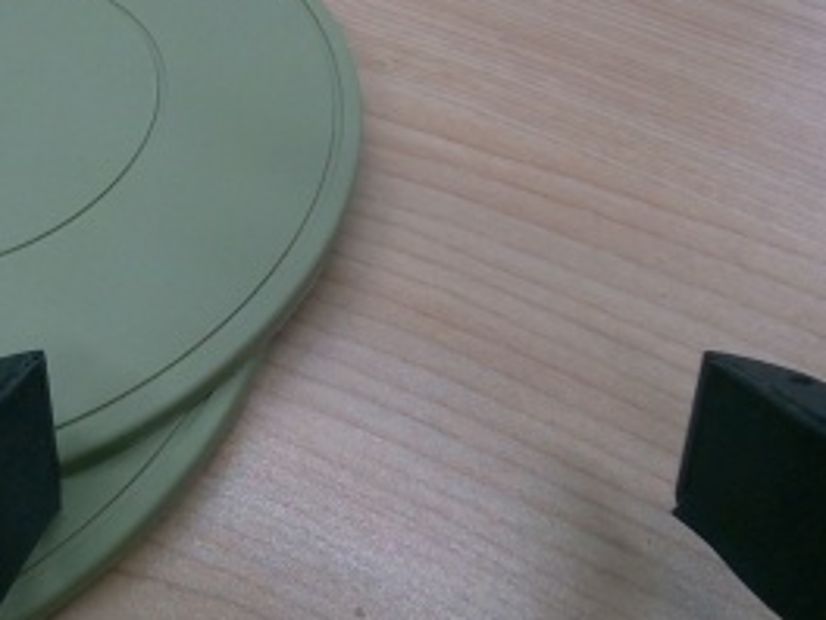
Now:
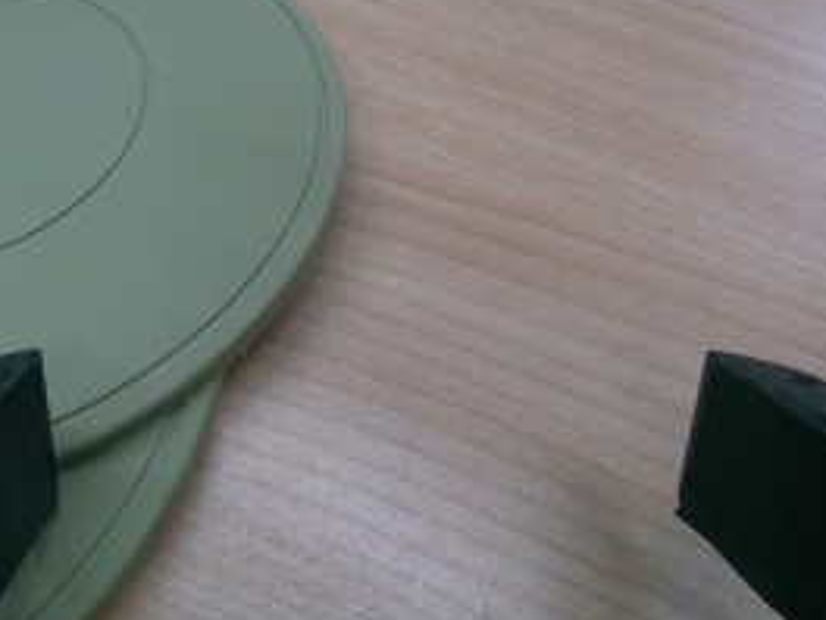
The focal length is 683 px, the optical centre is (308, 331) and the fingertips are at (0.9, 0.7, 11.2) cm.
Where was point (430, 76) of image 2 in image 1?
[475, 39]
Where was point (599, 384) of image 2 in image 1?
[632, 330]
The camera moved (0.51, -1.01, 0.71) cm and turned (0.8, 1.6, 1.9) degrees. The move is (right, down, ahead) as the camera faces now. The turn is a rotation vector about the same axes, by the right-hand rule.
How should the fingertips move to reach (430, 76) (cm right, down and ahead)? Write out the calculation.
Same point in image 1: (475, 39)
Lens distortion: small
Corrected for the turn = (475, 39) rotated by (-0.8, -1.6, -1.9) degrees = (445, 47)
Shift in y = 47 - 76 = -29 px
Pixels from centre = 47 - 331 = -284 px
Depth = (focal length · move down - pixels from centre · move ahead) / shift = (683 · (-1.01) - (-284) · 0.71) / (-29) = (-689.83 - (-201.64)) / (-29) = -488.19 / (-29) = 16.8 cm
Right of the camera = (x - centre x) · depth / focal length = (430 - 308) · 16.8 / 683 = 3.0 cm
Down from the camera = (y - centre y) · depth / focal length = (76 - 331) · 16.8 / 683 = -6.3 cm
Offset = (right, down, depth) - fingertips = (3.0, -6.3, 16.8) - (0.9, 0.7, 11.2) = (2.1, -7.0, 5.6) cm
Would the fingertips close on that exact spot? no
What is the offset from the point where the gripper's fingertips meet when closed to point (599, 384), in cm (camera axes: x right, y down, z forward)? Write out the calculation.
Same point in image 1: (632, 330)
Lens distortion: small
Corrected for the turn = (632, 330) rotated by (-0.8, -1.6, -1.9) degrees = (609, 329)
Shift in y = 329 - 384 = -55 px
Pixels from centre = 329 - 331 = -2 px
Depth = (focal length · move down - pixels from centre · move ahead) / shift = (683 · (-1.01) - (-2) · 0.71) / (-55) = (-689.83 - (-1.42)) / (-55) = -688.41 / (-55) = 12.5 cm
Right of the camera = (x - centre x) · depth / focal length = (599 - 308) · 12.5 / 683 = 5.3 cm
Down from the camera = (y - centre y) · depth / focal length = (384 - 331) · 12.5 / 683 = 1.0 cm
Offset = (right, down, depth) - fingertips = (5.3, 1.0, 12.5) - (0.9, 0.7, 11.2) = (4.4, 0.3, 1.3) cm
Would the fingertips close on that exact spot? maybe
